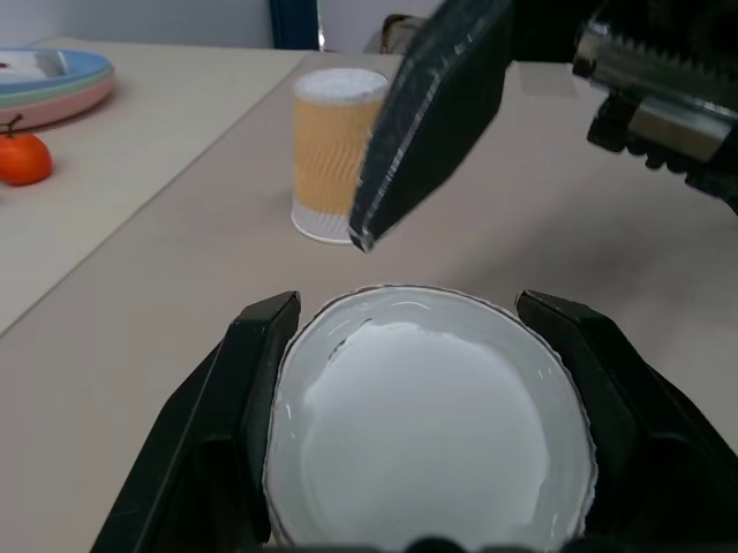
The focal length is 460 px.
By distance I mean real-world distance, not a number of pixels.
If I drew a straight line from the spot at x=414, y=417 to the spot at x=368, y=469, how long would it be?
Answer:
approx. 12 millimeters
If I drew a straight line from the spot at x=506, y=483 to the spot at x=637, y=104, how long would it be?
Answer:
approx. 77 millimeters
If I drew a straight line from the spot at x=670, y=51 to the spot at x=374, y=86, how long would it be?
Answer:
approx. 180 millimeters
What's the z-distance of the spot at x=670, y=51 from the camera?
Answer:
approx. 84 millimeters
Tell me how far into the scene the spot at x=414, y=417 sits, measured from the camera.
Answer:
approx. 77 millimeters
